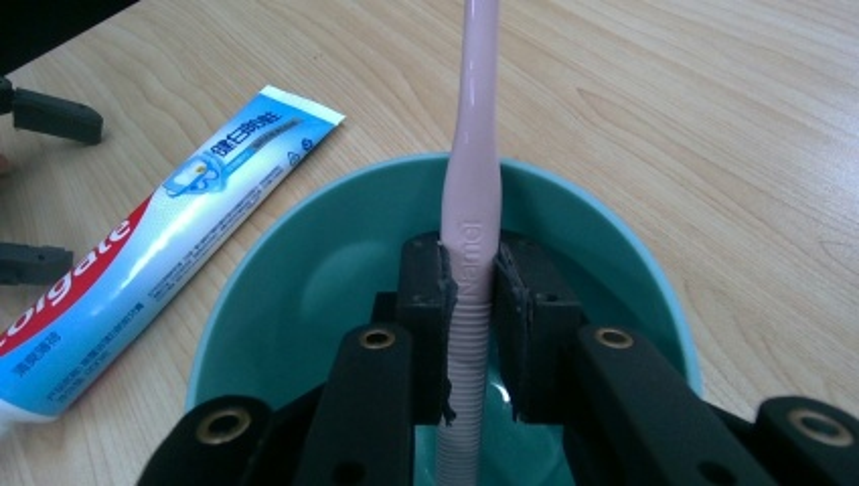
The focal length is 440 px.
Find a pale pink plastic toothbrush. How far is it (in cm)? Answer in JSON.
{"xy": [473, 237], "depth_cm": 9.2}
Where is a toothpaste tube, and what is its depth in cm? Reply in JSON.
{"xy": [69, 335], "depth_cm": 17.4}
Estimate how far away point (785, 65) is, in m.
0.219
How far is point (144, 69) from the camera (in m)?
0.302
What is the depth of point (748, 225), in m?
0.182
